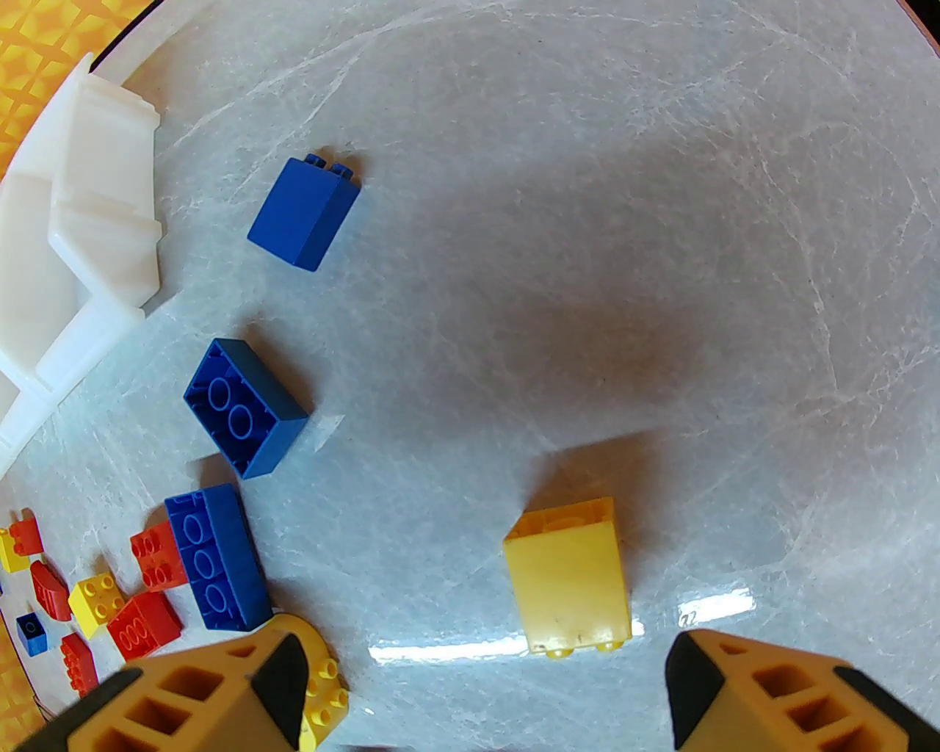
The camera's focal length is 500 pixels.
1. Is the lone yellow brick @ (569, 573) positioned less than 3 centimetres from the arm's fingertips?
No
